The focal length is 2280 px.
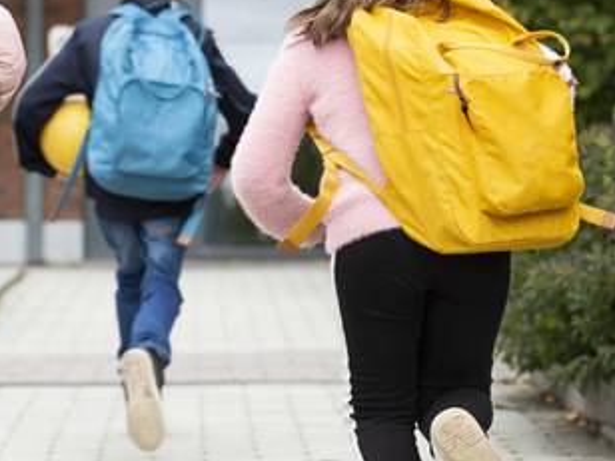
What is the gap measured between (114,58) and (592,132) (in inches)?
91.4

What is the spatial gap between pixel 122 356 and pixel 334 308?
22.7 feet

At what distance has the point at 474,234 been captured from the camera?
4.78 meters

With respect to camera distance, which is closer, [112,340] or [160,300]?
[160,300]

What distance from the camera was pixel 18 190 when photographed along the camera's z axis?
66.3 ft

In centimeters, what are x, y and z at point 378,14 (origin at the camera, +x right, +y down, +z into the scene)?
(15, -47, 495)

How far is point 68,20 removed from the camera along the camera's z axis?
2035cm

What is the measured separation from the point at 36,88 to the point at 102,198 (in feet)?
1.49

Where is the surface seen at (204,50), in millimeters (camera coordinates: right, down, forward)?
(-362, -632, 8005)

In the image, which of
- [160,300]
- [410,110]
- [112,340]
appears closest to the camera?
[410,110]

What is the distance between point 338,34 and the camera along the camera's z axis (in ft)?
16.6

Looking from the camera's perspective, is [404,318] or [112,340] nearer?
[404,318]

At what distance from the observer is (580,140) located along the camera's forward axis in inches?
372

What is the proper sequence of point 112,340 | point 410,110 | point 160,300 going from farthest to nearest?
point 112,340 → point 160,300 → point 410,110

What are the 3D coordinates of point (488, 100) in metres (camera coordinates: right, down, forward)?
(0.38, -0.27, 4.75)

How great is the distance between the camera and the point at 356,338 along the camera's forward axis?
5.06m

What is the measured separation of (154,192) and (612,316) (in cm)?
161

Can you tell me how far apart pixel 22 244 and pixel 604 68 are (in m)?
6.50

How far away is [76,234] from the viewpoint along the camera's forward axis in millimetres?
20209

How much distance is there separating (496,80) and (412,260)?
1.49 feet

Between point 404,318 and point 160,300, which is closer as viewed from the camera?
point 404,318

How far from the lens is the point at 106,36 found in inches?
310

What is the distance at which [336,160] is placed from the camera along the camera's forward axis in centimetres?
501
